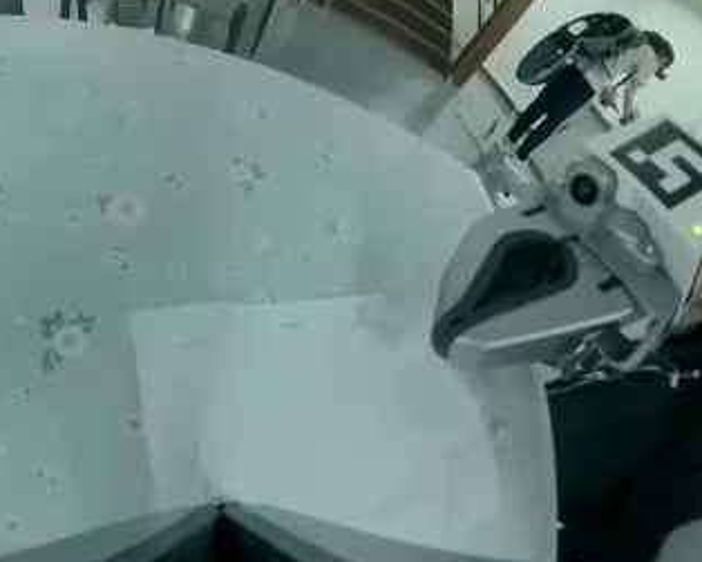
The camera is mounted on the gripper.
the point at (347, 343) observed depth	7.8 in.
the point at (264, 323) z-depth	6.8 in.
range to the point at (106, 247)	5.4 in.
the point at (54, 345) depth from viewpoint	4.0 in.
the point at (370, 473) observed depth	6.6 in.
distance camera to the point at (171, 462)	4.4 in.
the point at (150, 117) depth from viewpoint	7.9 in.
